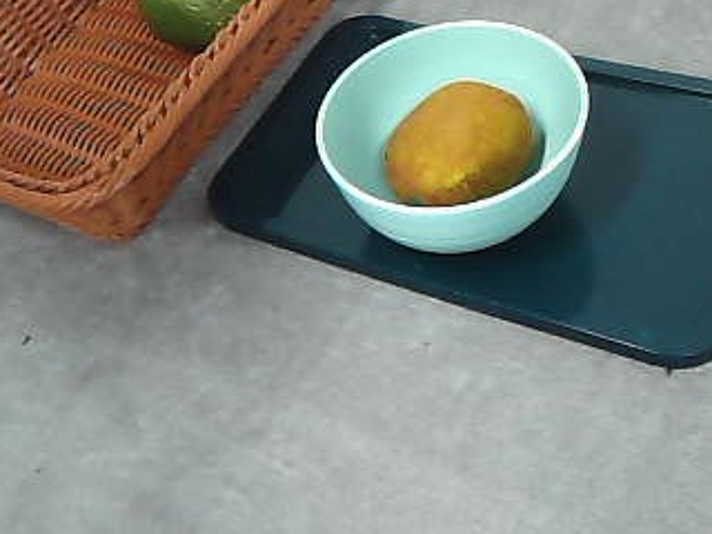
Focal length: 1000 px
please estimate depth for the yellowish fruit @ (461, 143)
I need it in m.
=> That's 0.447 metres.
Please report the distance between the lens and the spot at pixel (417, 210). I need it in m.
=> Somewhere near 0.418 metres.
Can you tell how far the spot at pixel (661, 259) is from the camera in m?
=> The spot at pixel (661, 259) sits about 0.444 metres away.
distance camera the spot at pixel (239, 412)
I need it in m.
=> About 0.439 metres from the camera.
